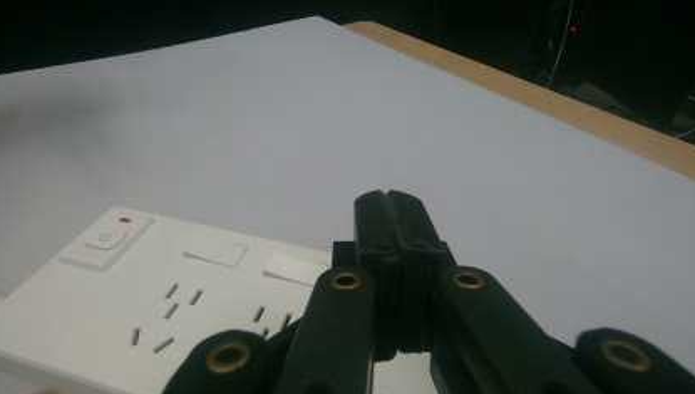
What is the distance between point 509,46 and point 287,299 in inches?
71.72

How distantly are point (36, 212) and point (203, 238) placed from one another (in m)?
0.138

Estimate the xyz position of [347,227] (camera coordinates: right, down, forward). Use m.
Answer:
(0.000, 0.019, 0.232)

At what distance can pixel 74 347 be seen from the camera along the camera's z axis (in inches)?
5.78

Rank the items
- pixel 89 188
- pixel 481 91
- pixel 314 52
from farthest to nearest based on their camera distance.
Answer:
1. pixel 314 52
2. pixel 481 91
3. pixel 89 188

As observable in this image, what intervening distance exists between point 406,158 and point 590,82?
1.944m

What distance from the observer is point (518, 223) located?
0.774ft

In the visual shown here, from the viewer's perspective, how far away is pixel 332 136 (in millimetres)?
313

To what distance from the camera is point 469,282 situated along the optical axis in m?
0.072

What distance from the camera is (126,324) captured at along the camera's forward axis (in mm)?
155

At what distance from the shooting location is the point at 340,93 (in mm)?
378

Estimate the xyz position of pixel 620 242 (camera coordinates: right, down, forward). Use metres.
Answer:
(0.169, 0.028, 0.224)

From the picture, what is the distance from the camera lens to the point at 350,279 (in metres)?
0.073

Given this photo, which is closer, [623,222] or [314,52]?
[623,222]

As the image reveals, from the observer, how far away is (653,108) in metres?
1.523

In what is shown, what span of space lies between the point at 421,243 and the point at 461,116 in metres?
0.290

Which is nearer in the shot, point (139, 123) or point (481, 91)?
point (139, 123)

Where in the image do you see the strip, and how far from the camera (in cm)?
(151, 305), 16.1 cm
